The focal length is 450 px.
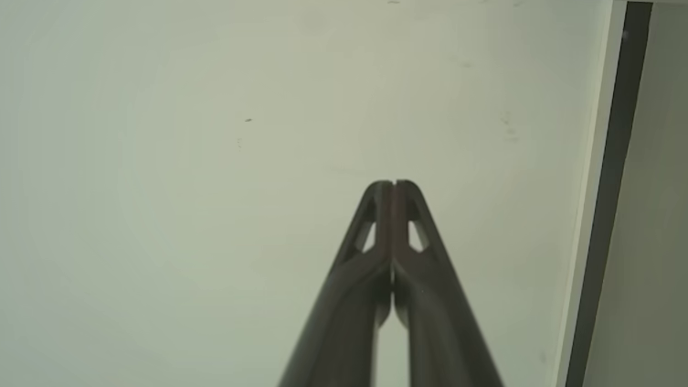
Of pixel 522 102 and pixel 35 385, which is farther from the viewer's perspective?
pixel 35 385

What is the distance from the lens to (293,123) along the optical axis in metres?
0.66

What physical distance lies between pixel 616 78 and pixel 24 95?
0.82m

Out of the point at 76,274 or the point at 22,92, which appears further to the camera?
the point at 76,274

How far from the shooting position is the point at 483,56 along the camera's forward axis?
60.3 centimetres

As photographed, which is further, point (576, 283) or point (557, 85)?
point (576, 283)

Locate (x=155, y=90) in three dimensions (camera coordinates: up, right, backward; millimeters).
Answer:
(141, -252, -635)

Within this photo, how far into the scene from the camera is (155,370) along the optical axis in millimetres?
858

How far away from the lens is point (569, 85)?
2.018 ft

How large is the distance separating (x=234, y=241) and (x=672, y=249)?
2.199 ft

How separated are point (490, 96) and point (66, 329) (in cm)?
79.5

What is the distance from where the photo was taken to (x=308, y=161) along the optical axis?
2.231 ft

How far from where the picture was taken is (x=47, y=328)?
80.6 cm

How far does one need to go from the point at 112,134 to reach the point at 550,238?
2.309ft

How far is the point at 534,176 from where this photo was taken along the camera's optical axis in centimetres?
68.2

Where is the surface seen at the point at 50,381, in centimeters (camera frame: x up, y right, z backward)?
(-33.6, -52.0, -85.9)

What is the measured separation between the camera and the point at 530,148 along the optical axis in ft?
2.17

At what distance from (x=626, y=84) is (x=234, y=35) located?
568mm

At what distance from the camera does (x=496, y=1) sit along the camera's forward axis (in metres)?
0.57

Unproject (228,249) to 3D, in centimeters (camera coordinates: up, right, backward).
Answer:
(-8.9, -18.2, -75.0)

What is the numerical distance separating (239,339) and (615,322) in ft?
2.23
